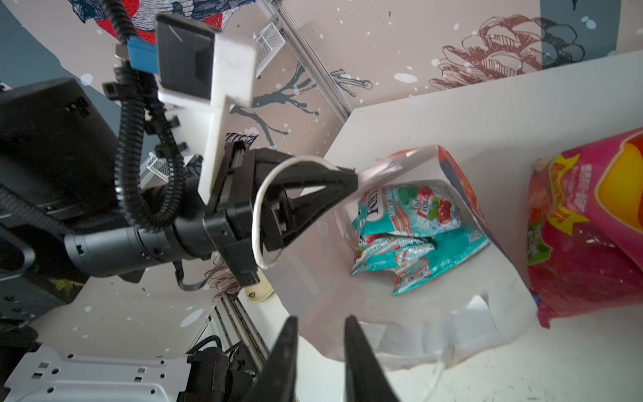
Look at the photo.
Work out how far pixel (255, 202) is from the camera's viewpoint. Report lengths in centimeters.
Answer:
Approximately 13.1 centimeters.
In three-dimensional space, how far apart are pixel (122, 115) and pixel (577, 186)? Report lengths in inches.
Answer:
Around 14.9 inches, point to point.
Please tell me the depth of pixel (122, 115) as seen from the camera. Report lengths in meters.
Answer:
Close to 0.116 meters.
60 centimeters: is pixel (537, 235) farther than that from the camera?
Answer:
no
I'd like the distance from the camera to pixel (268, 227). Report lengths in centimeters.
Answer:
16.4 centimeters, roughly.
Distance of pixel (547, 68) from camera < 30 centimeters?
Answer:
no
